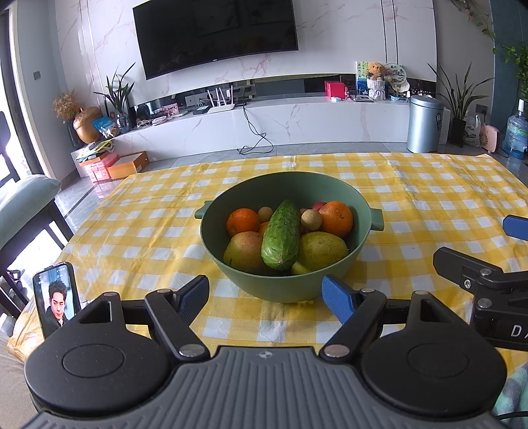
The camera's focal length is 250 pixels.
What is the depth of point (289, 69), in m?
1.612
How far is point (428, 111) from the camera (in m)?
1.220
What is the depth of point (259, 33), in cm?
137.8
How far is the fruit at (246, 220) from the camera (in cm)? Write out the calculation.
Real size ≈ 4.4 cm
Opposite edges: (225, 225), (259, 218)
Size in the image = √((259 − 225)² + (225 − 218)²) = 35 px
Depth = focal length × real size / size in the image = 250 × 4.4 / 35 = 31.4 cm
